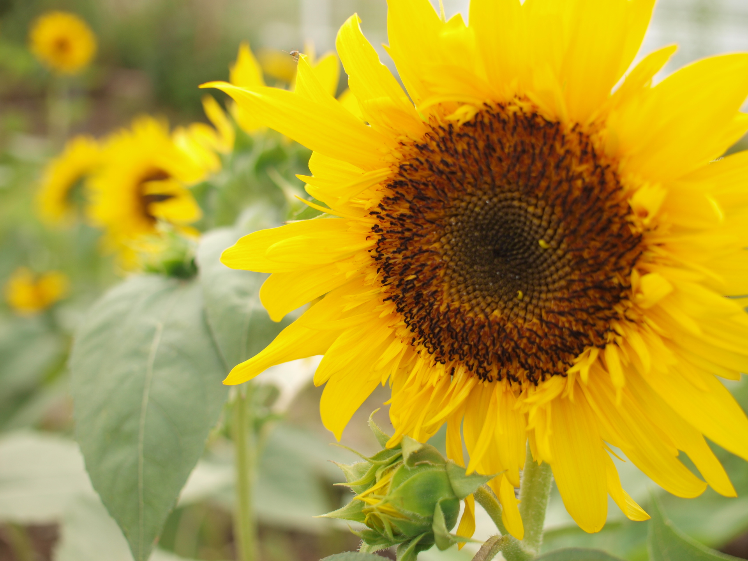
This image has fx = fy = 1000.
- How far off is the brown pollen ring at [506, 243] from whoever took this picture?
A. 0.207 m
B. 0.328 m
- B. 0.328 m
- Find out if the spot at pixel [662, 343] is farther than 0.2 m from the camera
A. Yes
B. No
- A. Yes
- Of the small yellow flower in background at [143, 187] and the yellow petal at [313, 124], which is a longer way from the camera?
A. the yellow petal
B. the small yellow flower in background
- B. the small yellow flower in background
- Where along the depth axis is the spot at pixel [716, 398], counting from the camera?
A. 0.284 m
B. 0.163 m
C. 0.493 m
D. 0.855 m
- A. 0.284 m
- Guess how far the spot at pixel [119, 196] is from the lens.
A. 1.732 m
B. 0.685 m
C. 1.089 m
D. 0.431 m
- B. 0.685 m
